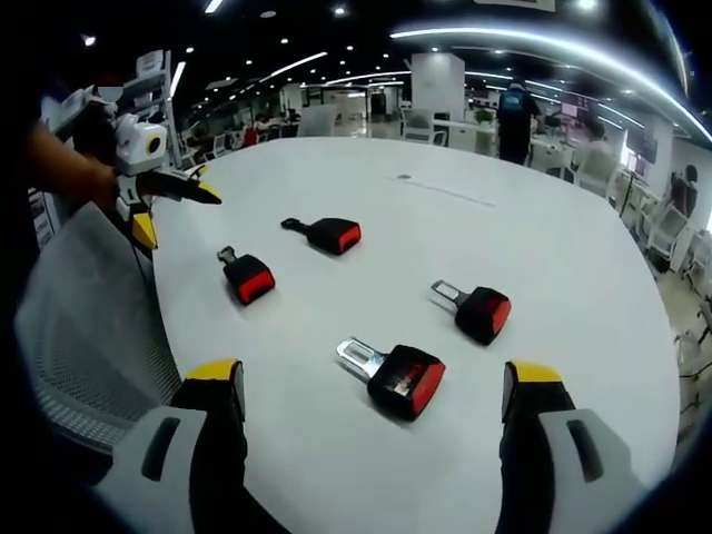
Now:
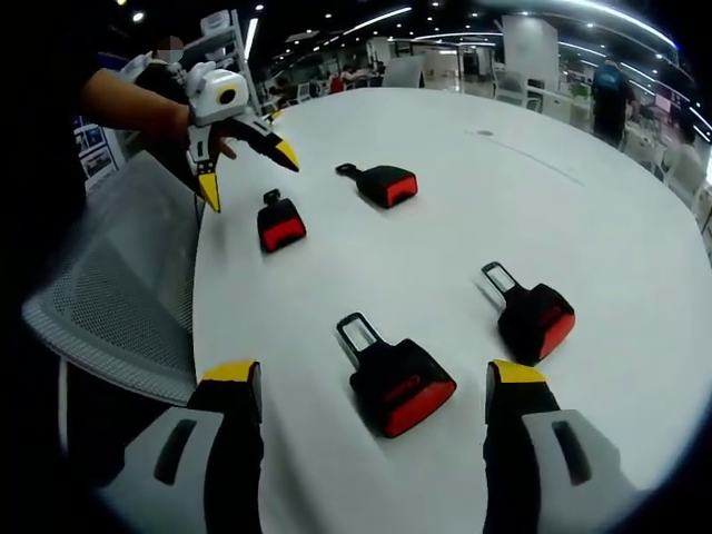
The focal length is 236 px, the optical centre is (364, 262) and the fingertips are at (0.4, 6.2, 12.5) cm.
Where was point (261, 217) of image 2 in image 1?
[230, 273]
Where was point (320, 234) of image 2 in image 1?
[286, 284]
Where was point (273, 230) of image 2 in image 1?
[246, 284]
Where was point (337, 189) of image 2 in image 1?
[287, 242]
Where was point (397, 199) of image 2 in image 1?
[347, 246]
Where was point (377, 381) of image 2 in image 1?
[388, 378]
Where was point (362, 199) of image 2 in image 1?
[313, 249]
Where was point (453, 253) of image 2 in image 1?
[404, 280]
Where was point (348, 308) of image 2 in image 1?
[341, 337]
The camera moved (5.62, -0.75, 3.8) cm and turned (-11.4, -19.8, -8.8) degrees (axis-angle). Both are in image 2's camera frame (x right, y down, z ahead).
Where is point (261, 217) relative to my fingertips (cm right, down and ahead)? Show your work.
Match in image 1: (230, 273)
Lens distortion: too large to triangulate
Estimated depth ≈ 25.8 cm
Right of the camera ≈ -12.2 cm
Down from the camera ≈ -5.3 cm
From the fingertips = (right, down, depth) - fingertips = (-12.2, -5.3, 25.8) - (0.4, 6.2, 12.5) = (-12.6, -11.5, 13.3) cm
Would the fingertips close on that exact spot? no
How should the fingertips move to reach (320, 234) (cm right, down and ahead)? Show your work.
Match in image 1: (286, 284)
Lens distortion: small
With the camera's turn undone = (286, 284) rotated by (11.4, 19.8, 8.8) degrees = (371, 231)
Parallax in x = 371 - 320 = 51 px
Pixels from centre = 371 - 364 = 7 px
Depth = (focal length * move right - pixels from centre * move ahead) / parallax = (236 * 5.62 - 7 * 3.8) / 51 = (1326.32 - 26.6) / 51 = 1299.72 / 51 = 25.5 cm
Right of the camera = (x - centre x) * depth / focal length = (320 - 364) * 25.5 / 236 = -4.8 cm
Down from the camera = (y - centre y) * depth / focal length = (234 - 262) * 25.5 / 236 = -3.0 cm
From the fingertips = (right, down, depth) - fingertips = (-4.8, -3.0, 25.5) - (0.4, 6.2, 12.5) = (-5.2, -9.2, 13.0) cm
Would the fingertips close on that exact spot? no
